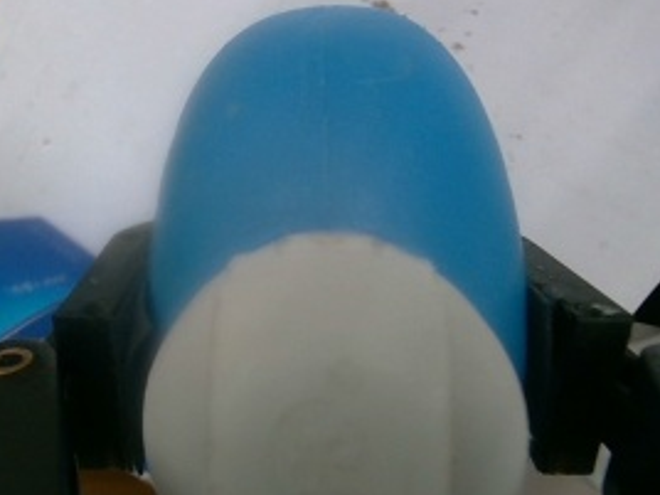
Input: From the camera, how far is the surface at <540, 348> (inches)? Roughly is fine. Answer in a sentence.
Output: The surface at <540, 348> lies at roughly 3 inches from the camera.
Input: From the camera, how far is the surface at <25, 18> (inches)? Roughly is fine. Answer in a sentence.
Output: The surface at <25, 18> lies at roughly 15 inches from the camera.
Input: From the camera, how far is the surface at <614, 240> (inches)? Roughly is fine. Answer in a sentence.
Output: The surface at <614, 240> lies at roughly 14 inches from the camera.
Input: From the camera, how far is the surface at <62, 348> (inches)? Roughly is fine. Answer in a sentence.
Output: The surface at <62, 348> lies at roughly 3 inches from the camera.
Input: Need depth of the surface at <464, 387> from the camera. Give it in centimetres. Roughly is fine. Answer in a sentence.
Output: Relative to the camera, the surface at <464, 387> sits at a depth of 7 centimetres.
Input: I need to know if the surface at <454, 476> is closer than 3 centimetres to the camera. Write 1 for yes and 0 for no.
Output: 0
